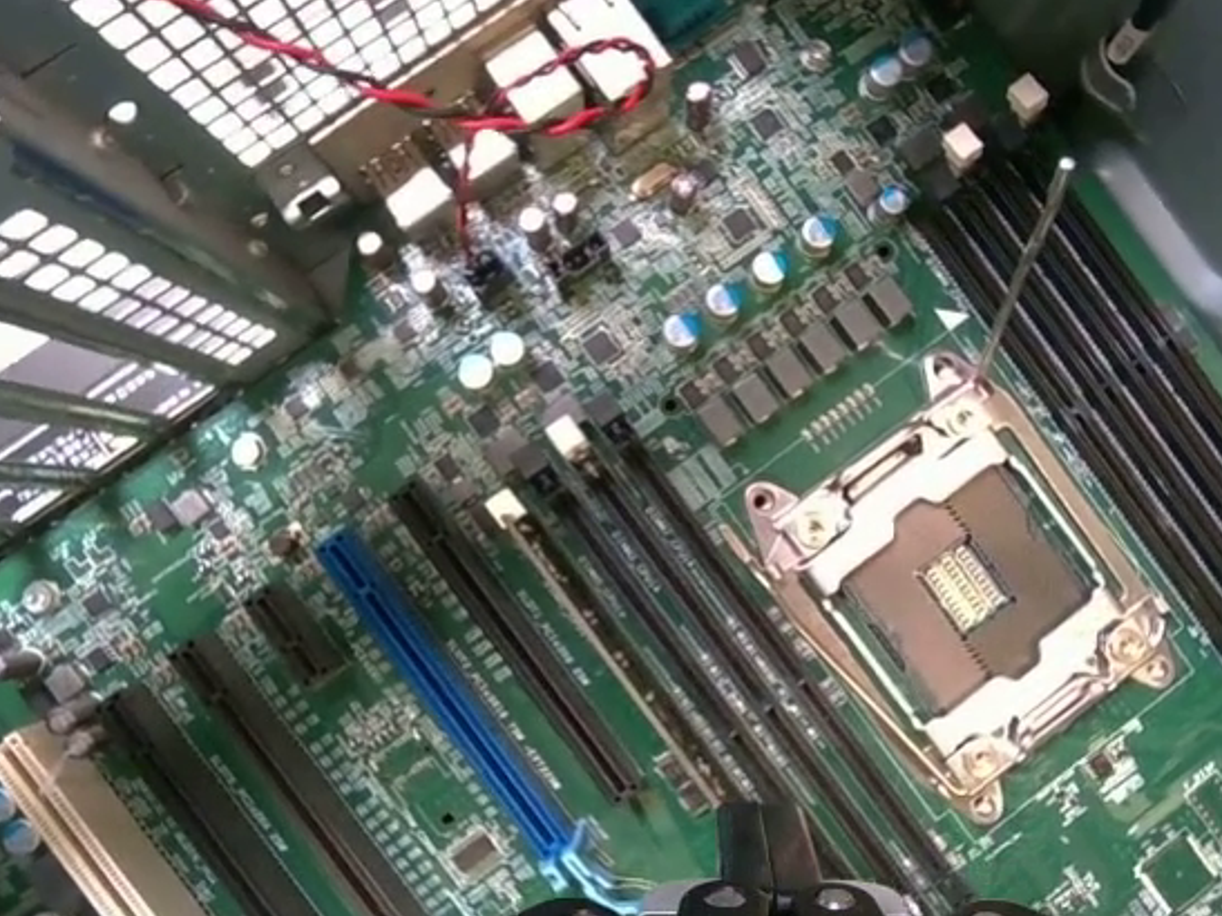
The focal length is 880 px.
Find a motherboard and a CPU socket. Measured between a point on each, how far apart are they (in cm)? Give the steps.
Motherboard: pixel (644, 514), depth: about 21.5 cm
CPU socket: pixel (957, 577), depth: about 21.9 cm
Difference across the image: about 7.9 cm
Depth difference = 21.9 - 21.5 = 0.4 cm
Distance = sqrt(difference across the image^2 + depth difference^2) = sqrt(7.9^2 + 0.4^2) = 7.9 cm
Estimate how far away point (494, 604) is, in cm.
20.3
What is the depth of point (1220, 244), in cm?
21.1
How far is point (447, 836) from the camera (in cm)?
21.1
